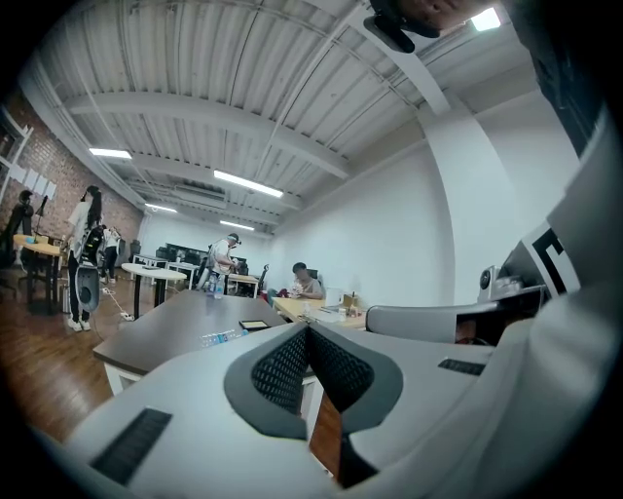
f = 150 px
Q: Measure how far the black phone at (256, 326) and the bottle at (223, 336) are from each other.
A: ~0.25 metres
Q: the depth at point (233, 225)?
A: ~5.00 metres
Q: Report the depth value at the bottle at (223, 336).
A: ~0.49 metres
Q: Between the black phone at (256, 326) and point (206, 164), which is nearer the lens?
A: the black phone at (256, 326)
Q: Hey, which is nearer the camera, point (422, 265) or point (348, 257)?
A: point (422, 265)
